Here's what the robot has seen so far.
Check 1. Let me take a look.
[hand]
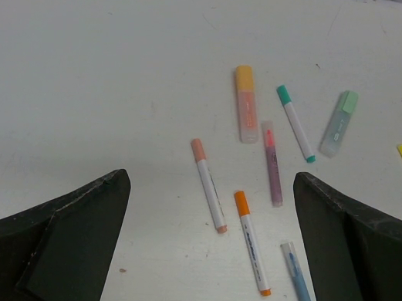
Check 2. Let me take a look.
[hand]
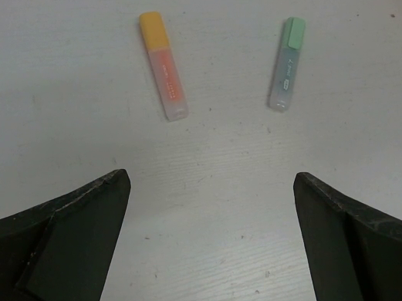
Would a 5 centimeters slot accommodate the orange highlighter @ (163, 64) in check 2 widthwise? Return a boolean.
true

